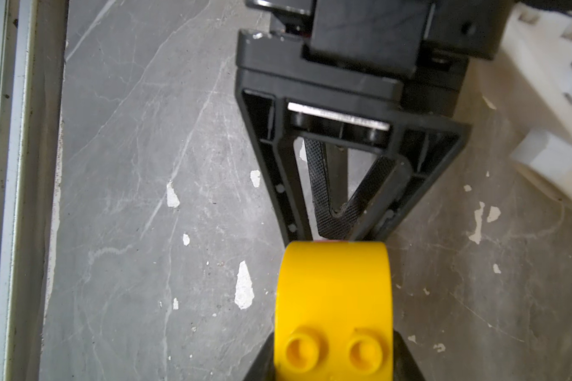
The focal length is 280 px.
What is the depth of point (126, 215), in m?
0.174
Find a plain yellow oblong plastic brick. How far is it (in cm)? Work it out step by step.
Pixel: (335, 297)
Edge pixels: (274, 339), (392, 339)
Apparent size = 392 - 274 = 118 px
True size ≈ 3.0 cm
Depth = focal length · true size / apparent size = 280 · 3.0 / 118 = 7.1 cm
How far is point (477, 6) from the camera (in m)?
0.068
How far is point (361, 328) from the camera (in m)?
0.071
